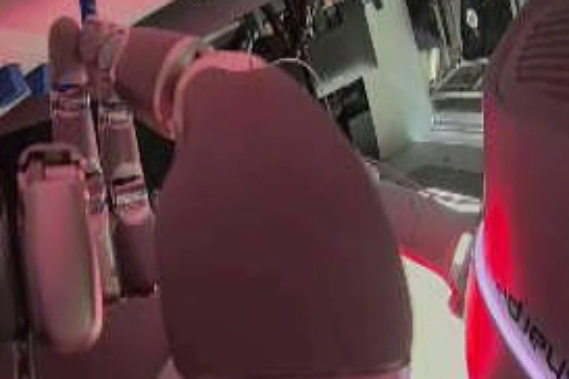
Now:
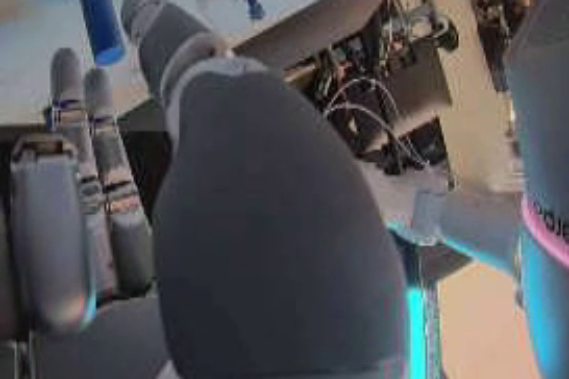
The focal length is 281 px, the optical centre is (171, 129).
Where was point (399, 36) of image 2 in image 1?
out of view
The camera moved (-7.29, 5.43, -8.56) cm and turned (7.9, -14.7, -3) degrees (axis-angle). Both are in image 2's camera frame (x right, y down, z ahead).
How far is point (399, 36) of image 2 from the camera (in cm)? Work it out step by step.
In image 1: out of view, so can't triangulate
Depth by eye ≈ 127.5 cm
